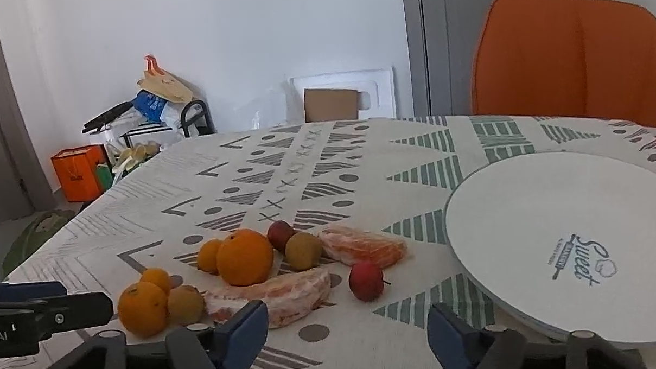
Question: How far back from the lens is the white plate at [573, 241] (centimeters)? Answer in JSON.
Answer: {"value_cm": 25.7}

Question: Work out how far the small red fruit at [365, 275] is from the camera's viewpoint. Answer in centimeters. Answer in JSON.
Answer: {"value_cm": 24.5}

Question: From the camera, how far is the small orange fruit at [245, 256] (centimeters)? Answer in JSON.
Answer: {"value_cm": 26.5}

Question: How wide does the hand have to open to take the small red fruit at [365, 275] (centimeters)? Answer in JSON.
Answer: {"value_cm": 2.2}

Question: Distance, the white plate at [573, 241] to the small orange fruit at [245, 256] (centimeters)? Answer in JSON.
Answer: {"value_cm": 23.1}

